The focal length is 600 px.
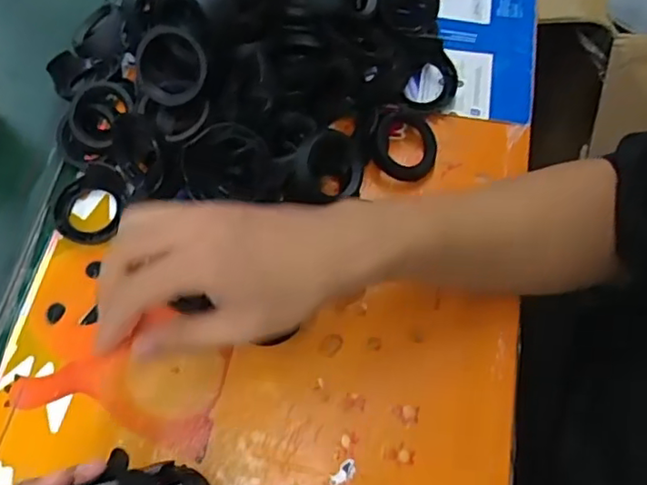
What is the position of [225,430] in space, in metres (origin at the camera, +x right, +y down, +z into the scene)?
(-0.069, 0.133, 0.424)

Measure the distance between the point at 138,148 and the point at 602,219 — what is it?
13.66 inches

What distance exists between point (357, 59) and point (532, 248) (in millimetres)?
195

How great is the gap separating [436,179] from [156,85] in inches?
9.47

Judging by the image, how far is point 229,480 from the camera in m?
0.412

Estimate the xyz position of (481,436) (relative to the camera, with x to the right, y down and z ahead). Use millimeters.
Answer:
(111, 137, 431)

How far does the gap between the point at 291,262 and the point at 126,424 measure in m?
0.187

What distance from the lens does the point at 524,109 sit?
0.542 meters

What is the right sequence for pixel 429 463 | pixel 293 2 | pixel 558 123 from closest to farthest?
pixel 429 463, pixel 293 2, pixel 558 123

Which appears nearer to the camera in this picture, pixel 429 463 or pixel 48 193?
pixel 429 463

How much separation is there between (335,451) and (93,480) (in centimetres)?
16.5

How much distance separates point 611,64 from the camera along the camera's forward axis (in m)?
0.675

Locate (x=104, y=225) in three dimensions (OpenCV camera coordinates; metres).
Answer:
(-0.178, -0.014, 0.484)

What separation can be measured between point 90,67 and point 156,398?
12.10 inches

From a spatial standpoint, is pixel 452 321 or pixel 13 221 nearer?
pixel 452 321

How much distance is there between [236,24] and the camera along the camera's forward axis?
17.85 inches

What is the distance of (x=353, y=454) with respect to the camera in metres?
0.422

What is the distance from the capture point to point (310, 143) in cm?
44.0

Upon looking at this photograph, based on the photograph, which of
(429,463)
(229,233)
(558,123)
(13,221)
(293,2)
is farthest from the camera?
(558,123)

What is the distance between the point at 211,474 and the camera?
0.413 m

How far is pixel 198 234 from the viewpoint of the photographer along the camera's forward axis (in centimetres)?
33.9

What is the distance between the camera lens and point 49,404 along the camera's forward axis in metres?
0.428

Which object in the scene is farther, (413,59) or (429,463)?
(413,59)
